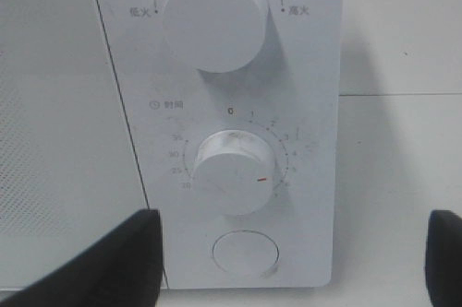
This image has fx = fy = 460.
How much is the width of the timer knob? (Unit: inches)
To fit around the timer knob, the fingers should spread 1.4 inches.
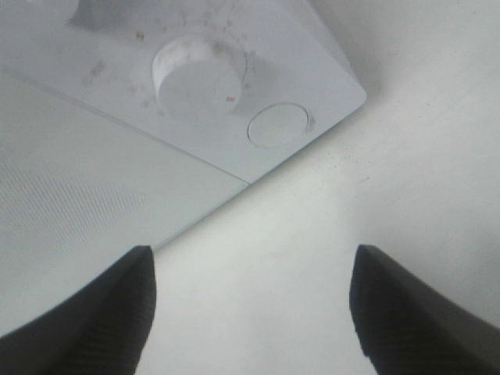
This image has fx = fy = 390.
How much is the width of the round button? (Unit: inches)
To fit around the round button, the fingers should spread 1.4 inches.
